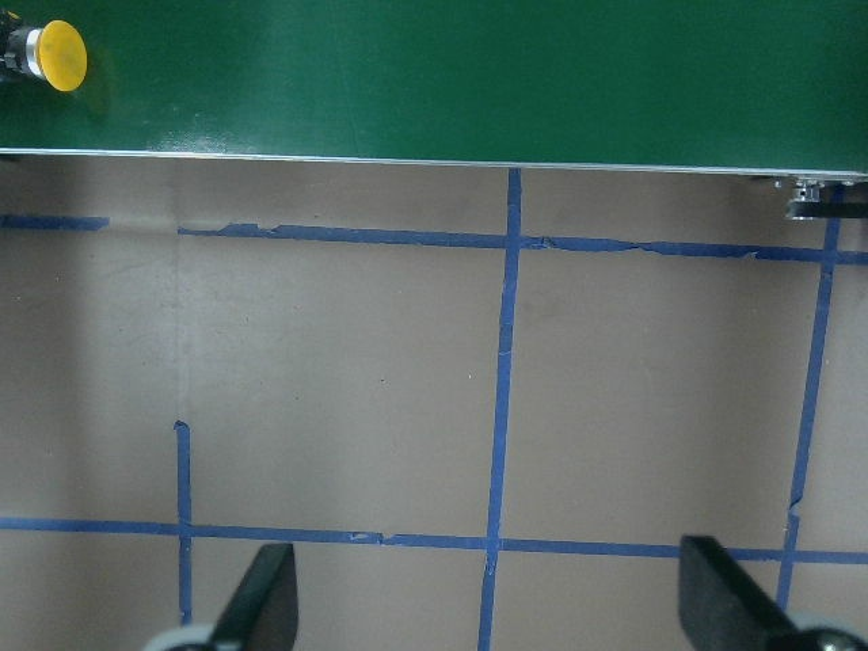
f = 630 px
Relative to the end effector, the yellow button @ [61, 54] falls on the left.
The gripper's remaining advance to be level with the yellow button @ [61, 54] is 9.1 inches.
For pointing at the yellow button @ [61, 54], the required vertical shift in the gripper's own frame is up.
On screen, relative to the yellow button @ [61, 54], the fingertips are lower.
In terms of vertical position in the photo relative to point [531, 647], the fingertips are further up.
